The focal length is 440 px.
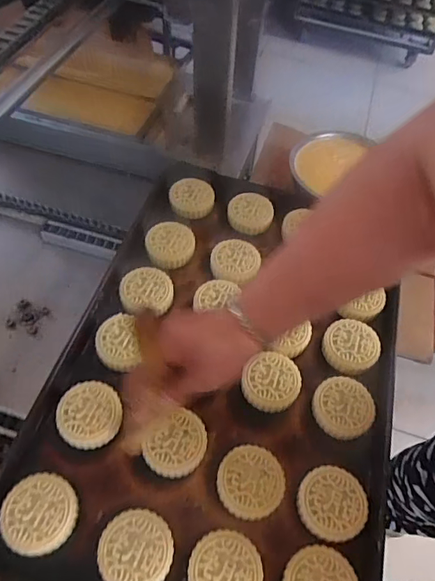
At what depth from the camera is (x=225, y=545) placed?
0.442 metres

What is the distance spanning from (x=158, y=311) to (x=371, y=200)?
33.7 centimetres

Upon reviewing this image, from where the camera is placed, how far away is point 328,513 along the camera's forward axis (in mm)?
463

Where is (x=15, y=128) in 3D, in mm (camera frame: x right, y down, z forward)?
(-359, -287, 794)

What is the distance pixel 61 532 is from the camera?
1.446 ft

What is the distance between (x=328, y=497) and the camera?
1.548 ft

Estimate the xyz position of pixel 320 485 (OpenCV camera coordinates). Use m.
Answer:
(0.112, 0.211, 0.481)

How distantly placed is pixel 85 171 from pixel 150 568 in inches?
25.34

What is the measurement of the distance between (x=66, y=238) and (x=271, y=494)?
46.9cm

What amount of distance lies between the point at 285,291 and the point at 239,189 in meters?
0.389

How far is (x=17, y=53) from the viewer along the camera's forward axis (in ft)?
1.907

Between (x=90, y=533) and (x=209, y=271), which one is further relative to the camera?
(x=209, y=271)

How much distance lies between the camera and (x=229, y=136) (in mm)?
917

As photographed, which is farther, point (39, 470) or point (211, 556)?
point (39, 470)

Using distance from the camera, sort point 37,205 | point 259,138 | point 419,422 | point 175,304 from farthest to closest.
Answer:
point 419,422, point 259,138, point 37,205, point 175,304

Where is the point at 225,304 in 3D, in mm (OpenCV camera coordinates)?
(11, 20, 606)

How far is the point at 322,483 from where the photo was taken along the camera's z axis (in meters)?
0.482

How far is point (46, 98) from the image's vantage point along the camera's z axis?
745 mm

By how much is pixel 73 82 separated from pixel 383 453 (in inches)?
29.50

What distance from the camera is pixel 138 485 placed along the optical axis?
1.608 feet

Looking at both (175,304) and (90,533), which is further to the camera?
(175,304)

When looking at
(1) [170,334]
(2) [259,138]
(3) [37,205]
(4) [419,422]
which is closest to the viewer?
(1) [170,334]

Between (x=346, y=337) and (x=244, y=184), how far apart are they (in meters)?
0.310
